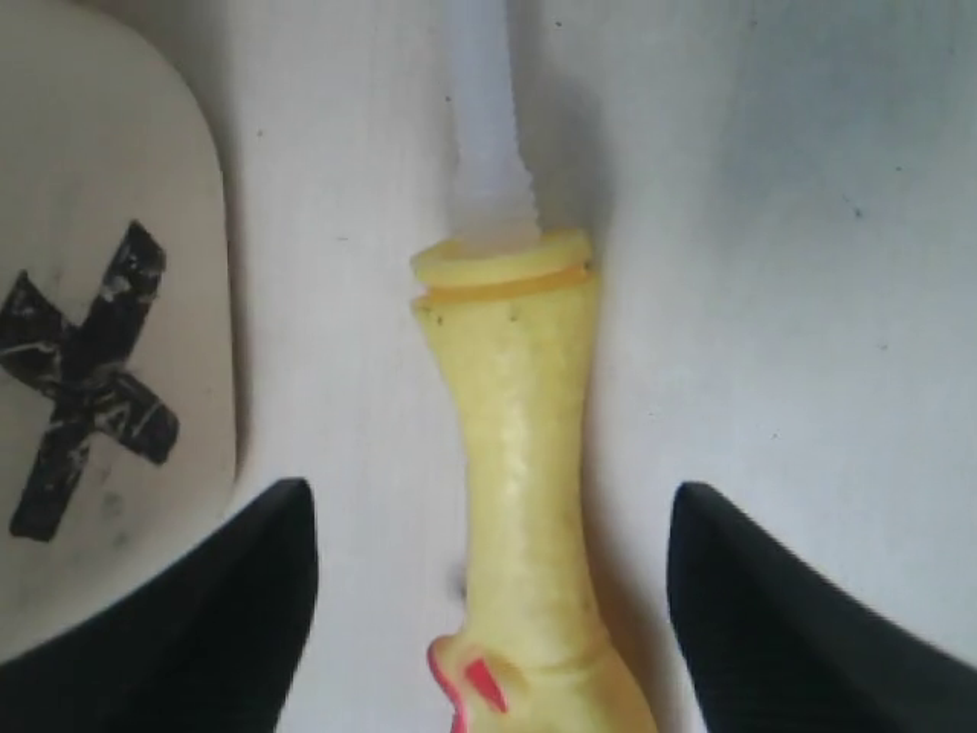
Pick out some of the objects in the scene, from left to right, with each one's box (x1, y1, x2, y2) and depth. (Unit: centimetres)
1. yellow rubber chicken toy: [414, 0, 656, 733]; 13.6 cm
2. white plastic stick: [446, 0, 540, 252]; 14.6 cm

